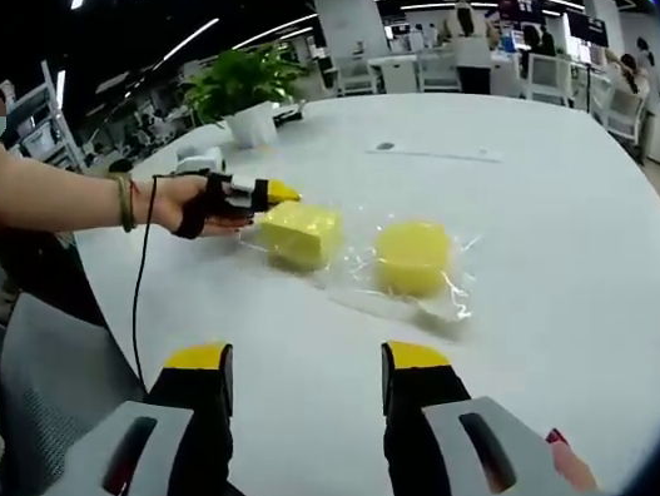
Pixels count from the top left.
Depth to the squarish block at (302, 236), please. Report lengths in millimetres. -> 299 millimeters
Depth to the potted plant at (239, 82), please. Report lengths in millimetres. -> 602 millimeters
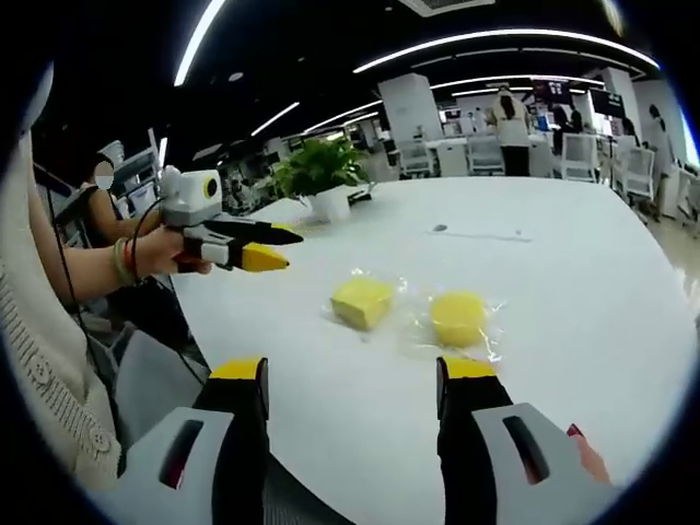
Depth to the round block at (458, 317), please. Report lengths in millimetres. -> 265 millimeters
Depth to the point at (512, 273), please. Report lengths in millimetres. -> 343 millimeters
